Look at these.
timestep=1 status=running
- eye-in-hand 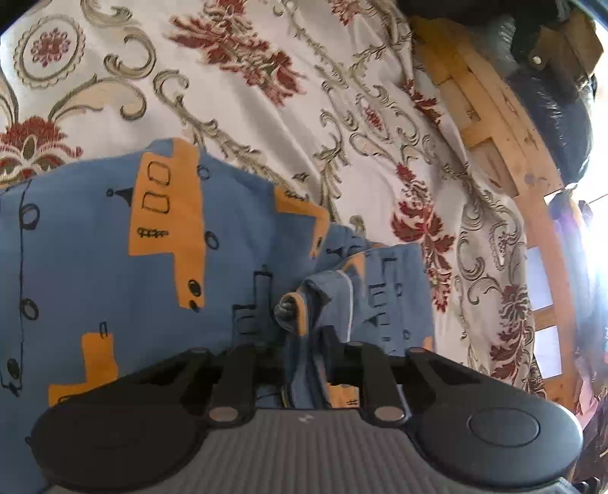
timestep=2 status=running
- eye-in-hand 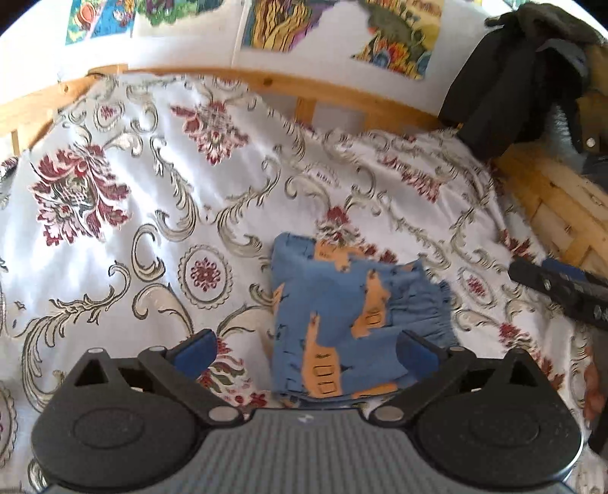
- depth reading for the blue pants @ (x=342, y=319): 26.8 cm
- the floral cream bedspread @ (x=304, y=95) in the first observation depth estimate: 27.2 cm
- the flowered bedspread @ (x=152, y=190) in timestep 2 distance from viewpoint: 33.3 cm
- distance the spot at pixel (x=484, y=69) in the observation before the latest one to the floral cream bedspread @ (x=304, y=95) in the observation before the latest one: 54.6 cm
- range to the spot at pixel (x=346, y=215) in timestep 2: 44.4 cm
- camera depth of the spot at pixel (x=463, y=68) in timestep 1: 48.6 cm
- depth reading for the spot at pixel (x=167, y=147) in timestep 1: 13.1 cm
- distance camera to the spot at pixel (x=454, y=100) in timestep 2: 57.4 cm
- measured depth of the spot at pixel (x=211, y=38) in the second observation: 52.1 cm
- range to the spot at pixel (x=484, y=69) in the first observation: 45.6 cm
